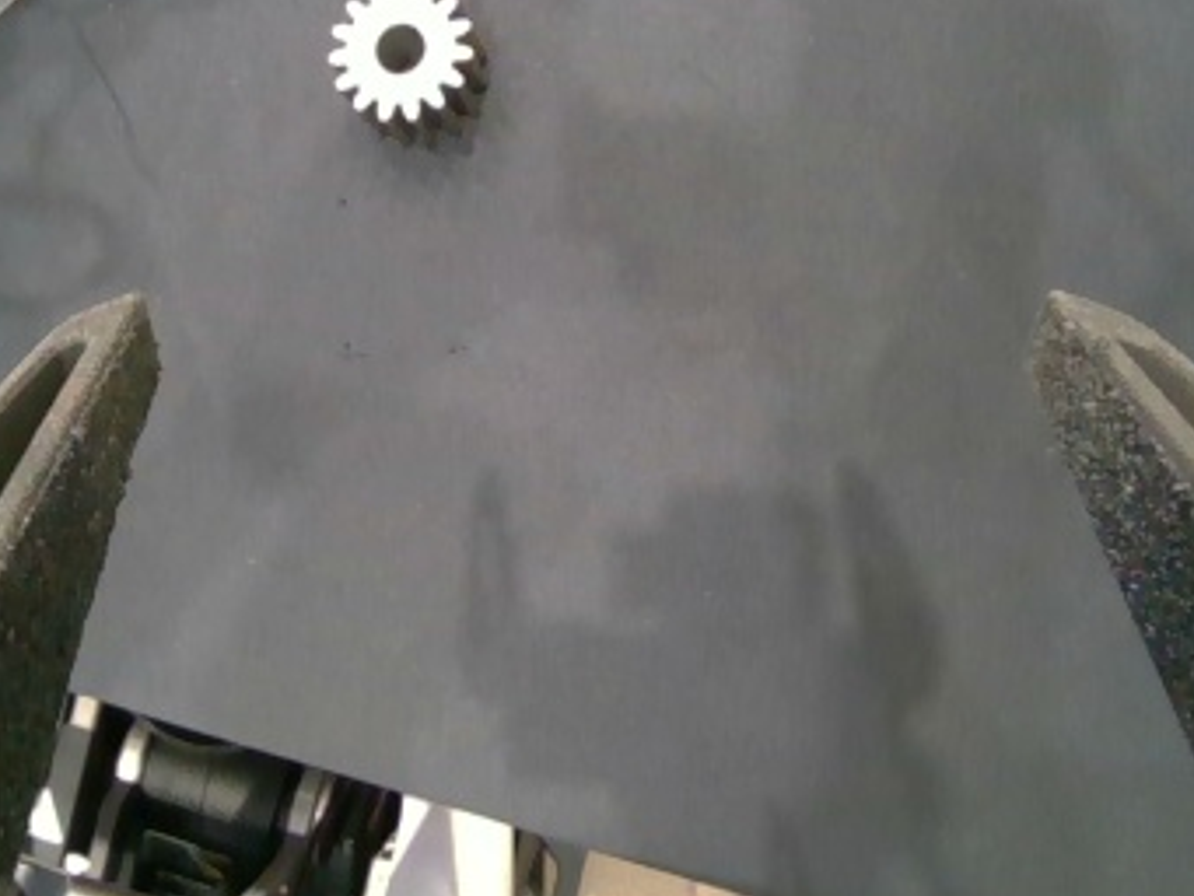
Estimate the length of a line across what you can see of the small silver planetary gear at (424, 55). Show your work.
Real size ≈ 3.8 cm
Edge pixels: (353, 97), (471, 29)
Size in pixels = √((471 − 353)² + (97 − 29)²) = 136 px
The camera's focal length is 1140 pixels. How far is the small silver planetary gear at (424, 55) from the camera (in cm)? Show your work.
Depth = focal length × real size ÷ size in pixels = 1140 × 3.8 ÷ 136 = 31.9 cm
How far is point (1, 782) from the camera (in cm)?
8.6
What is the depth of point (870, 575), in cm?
31.1
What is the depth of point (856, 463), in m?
0.31
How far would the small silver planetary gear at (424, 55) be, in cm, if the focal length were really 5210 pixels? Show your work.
Depth = focal length × real size ÷ size in pixels = 5210 × 3.8 ÷ 136 = 145.6 cm
